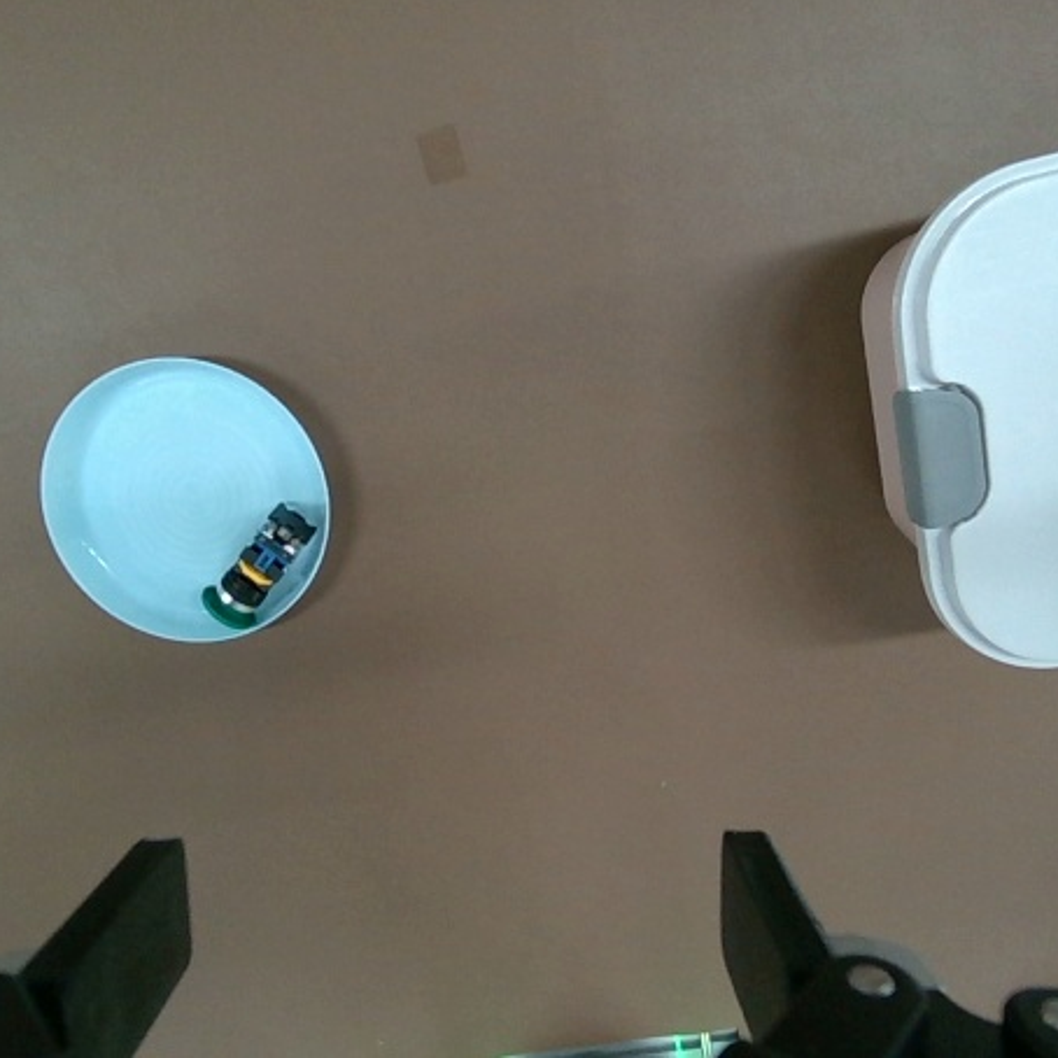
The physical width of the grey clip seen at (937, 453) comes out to 3.6 centimeters.
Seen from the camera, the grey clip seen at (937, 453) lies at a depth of 40.8 centimeters.
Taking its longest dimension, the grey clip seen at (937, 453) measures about 6.7 centimeters.
